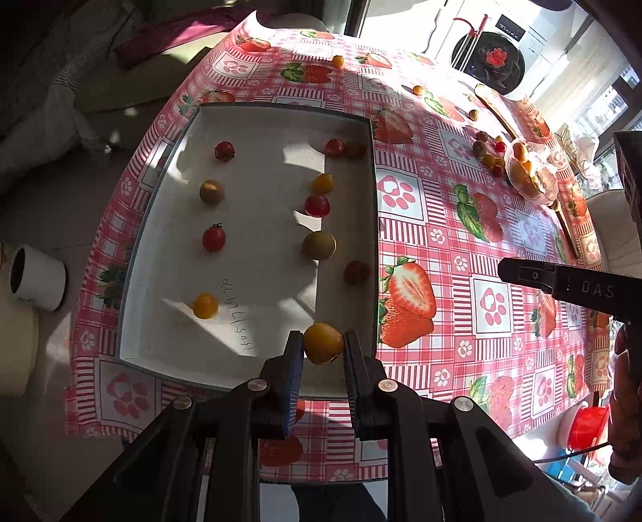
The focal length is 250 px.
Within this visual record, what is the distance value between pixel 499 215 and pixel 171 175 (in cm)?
42.4

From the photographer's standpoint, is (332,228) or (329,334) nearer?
(329,334)

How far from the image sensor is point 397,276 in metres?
0.237

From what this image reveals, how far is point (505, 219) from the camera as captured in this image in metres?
0.288

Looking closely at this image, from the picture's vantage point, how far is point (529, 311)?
0.252 m

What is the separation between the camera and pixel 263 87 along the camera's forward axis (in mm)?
297

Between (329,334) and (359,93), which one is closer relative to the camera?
(329,334)

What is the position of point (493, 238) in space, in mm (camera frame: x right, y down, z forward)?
(227, -47, 273)

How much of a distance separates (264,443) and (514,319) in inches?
12.48

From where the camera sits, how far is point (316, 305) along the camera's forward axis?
0.706 ft

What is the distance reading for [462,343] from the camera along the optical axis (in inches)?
8.95

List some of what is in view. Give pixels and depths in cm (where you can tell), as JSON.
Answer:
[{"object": "white tray", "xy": [257, 129], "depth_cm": 26.2}, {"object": "white cup", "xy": [36, 277]}, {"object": "yellow-orange fruit", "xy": [322, 343], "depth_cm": 11.1}]

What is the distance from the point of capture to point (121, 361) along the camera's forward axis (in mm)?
145

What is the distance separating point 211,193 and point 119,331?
153 millimetres

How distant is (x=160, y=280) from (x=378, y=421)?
0.725 ft

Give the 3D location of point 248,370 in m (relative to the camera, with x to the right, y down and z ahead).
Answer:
(-0.063, 0.081, 0.191)

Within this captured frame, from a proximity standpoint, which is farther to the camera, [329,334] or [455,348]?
[455,348]

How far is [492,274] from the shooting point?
0.257m
